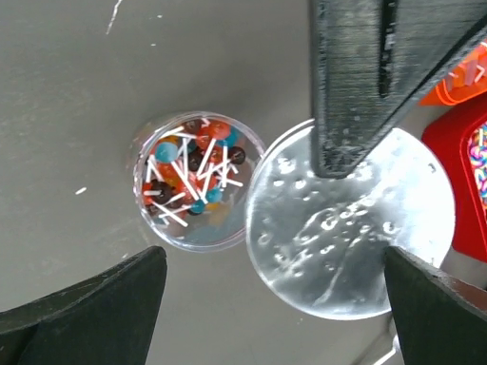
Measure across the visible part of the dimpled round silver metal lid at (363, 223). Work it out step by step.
Actual size: about 8.2 cm
Edges: (247, 213), (452, 231)
Size in pixels = sqrt((452 - 247)^2 + (231 - 213)^2) = 206 px
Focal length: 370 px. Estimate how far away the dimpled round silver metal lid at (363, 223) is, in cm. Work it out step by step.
Distance from the camera = focal length * actual size / size in pixels = 370 * 8.2 / 206 = 14.7 cm
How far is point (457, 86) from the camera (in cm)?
40.9
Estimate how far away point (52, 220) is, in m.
0.27
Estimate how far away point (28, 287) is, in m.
0.28
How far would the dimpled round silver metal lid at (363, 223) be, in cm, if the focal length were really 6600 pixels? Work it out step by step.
Distance from the camera = focal length * actual size / size in pixels = 6600 * 8.2 / 206 = 262.7 cm
